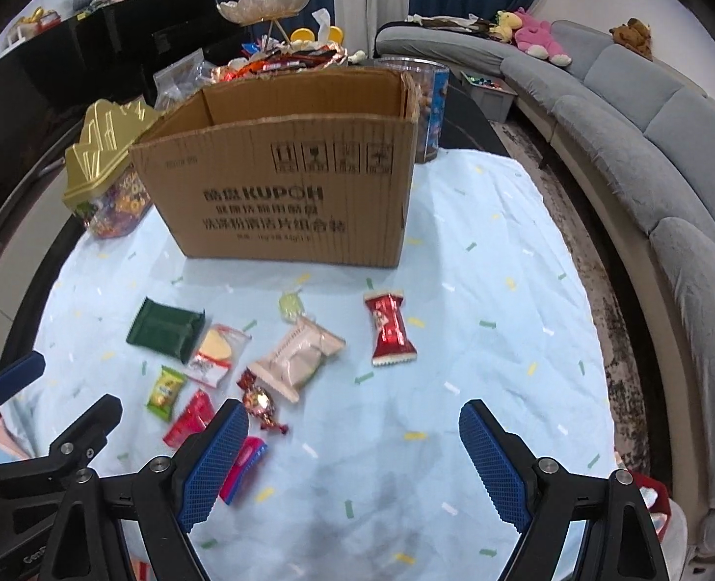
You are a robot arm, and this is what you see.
For this image, determine the depth of pixel 551,192. Round it. -> Roughly 40 in.
I'd like to know the distance between pixel 316,204 and pixel 208,370. Round it. -> Roughly 6 in.
What's the depth to pixel 108,380? Round it. -> Roughly 9 in.
